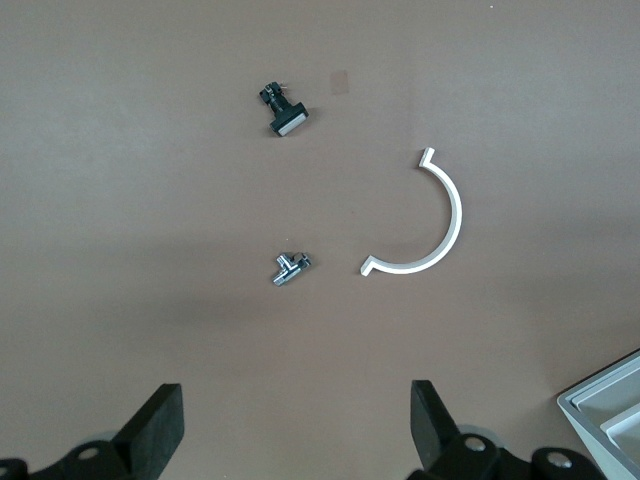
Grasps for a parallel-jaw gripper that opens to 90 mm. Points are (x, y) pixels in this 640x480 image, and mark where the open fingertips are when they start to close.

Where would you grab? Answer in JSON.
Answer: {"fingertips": [[258, 124], [313, 98]]}

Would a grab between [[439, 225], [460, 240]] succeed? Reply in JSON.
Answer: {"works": true}

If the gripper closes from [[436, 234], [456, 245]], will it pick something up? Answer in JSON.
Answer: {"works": true}

